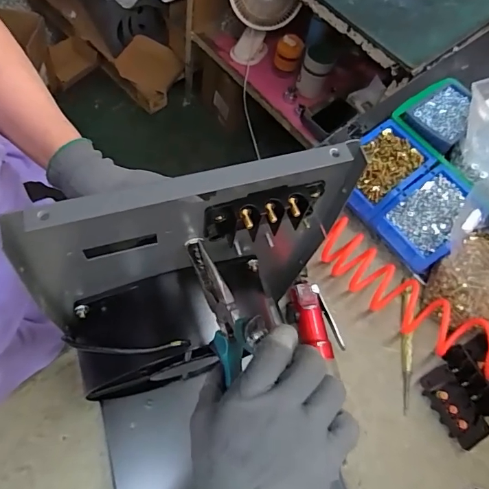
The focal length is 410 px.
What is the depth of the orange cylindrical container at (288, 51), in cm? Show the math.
Endpoints: (294, 34), (283, 72)
Actual size ≈ 12.9 cm
Size in pixels = sqrt((294 - 283)^2 + (72 - 34)^2) = 40 px
Distance = focal length * actual size / size in pixels = 410 * 12.9 / 40 = 132.2 cm
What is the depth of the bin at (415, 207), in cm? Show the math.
Endpoints: (360, 140), (451, 231)
Actual size ≈ 21.1 cm
Size in pixels = sqrt((451 - 360)^2 + (231 - 140)^2) = 129 px
Distance = focal length * actual size / size in pixels = 410 * 21.1 / 129 = 67.1 cm
